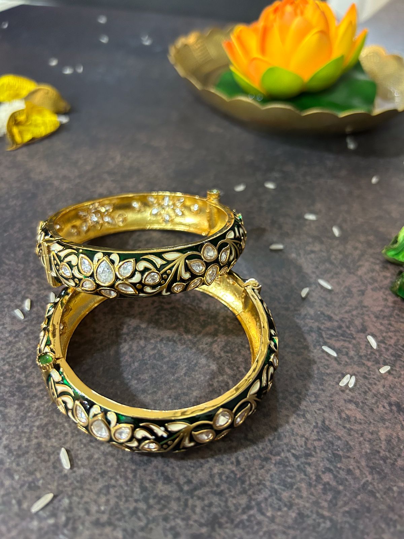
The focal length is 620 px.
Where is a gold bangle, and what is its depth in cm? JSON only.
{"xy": [153, 420], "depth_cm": 17.5}
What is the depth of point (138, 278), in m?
0.19
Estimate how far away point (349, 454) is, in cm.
18.5
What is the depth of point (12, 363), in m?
0.20
